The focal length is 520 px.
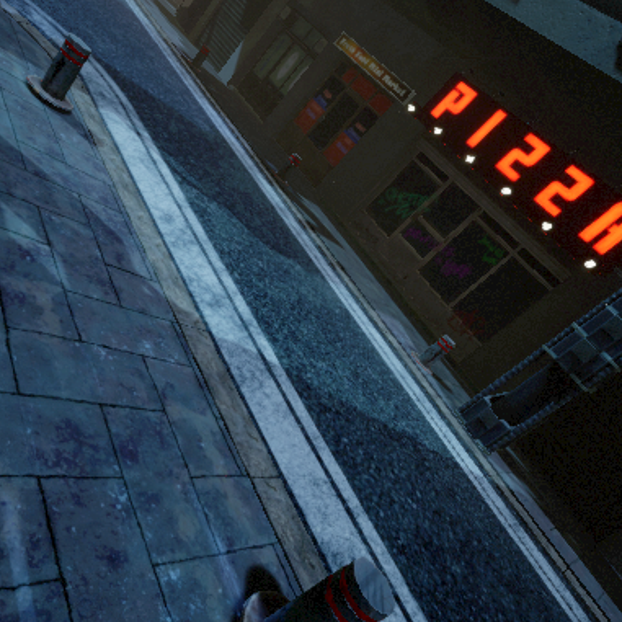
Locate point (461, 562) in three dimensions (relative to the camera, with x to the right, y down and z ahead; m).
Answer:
(1.21, 2.07, 4.32)

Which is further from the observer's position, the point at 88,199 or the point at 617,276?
the point at 617,276

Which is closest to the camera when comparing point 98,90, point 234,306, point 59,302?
point 59,302

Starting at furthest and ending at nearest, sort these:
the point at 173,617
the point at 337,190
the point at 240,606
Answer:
the point at 337,190 > the point at 240,606 > the point at 173,617

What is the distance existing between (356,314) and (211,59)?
40.9 ft

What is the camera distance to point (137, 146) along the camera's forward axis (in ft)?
19.1

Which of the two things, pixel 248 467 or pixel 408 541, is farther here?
pixel 408 541

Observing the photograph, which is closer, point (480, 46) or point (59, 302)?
point (59, 302)

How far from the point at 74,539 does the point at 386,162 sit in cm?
1106

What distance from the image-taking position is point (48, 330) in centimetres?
259

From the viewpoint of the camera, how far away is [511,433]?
7096mm

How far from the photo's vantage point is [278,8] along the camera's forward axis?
15.1 meters

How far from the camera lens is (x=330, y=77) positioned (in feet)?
44.7

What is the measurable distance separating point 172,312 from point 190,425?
106cm

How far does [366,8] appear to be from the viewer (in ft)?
43.5

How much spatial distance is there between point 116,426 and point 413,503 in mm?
2897

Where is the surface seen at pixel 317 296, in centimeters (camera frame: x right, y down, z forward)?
(5, -17, 685)

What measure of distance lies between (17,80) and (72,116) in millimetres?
549

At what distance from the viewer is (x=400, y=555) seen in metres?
3.66

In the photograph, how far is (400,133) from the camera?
11839mm

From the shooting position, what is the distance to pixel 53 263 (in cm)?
304

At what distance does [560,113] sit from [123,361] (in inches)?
348

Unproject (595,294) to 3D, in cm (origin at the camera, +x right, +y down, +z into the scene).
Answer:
(448, -22, 900)
